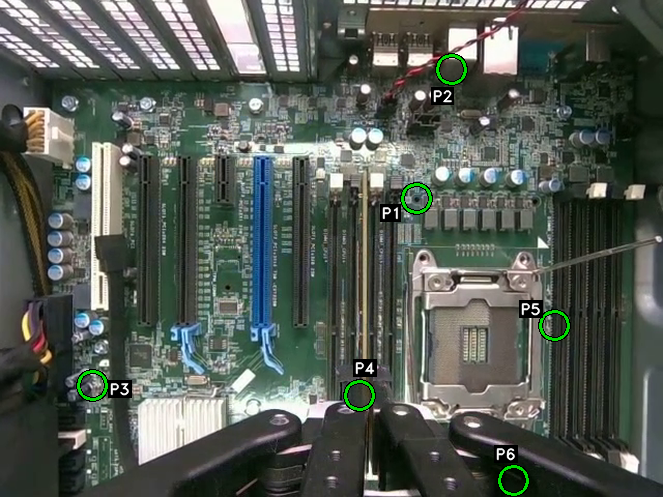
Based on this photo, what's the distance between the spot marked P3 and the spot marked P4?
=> The distance is about 17.1 centimetres.
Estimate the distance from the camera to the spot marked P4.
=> Estimated at 12.6 centimetres.
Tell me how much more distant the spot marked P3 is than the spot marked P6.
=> Just about 13.0 centimetres.
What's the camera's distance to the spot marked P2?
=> Approximately 20.8 centimetres.
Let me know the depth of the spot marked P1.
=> The spot marked P1 sits about 22.3 centimetres away.
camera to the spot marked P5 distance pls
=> Depth: 22.5 centimetres.
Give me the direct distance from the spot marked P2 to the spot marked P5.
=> My estimate is 14.9 centimetres.
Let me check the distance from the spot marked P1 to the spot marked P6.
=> Around 15.6 centimetres.
